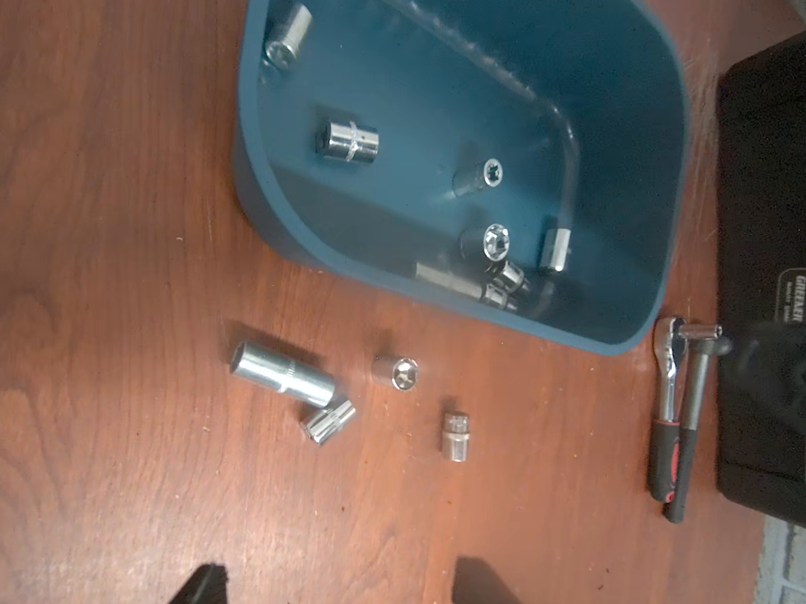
Along the direction of approach, how far does the ratchet wrench at (670,411) lie ahead of the tips? 22.6 cm
What distance separates the long socket at (282,375) from the camera? 18.5 cm
What is the distance that the fingertips are from the short socket at (454,438)? 15.7 cm
Tell me the sideways offset of the long socket at (282,375) relative to the end effector. Left: 2.9 cm
Which way should the end effector shift to line up with the hex-mouthed socket at (396,372), left or right? Right
Which way should the end effector shift to line up with the ratchet wrench at (670,411), left or right? Right
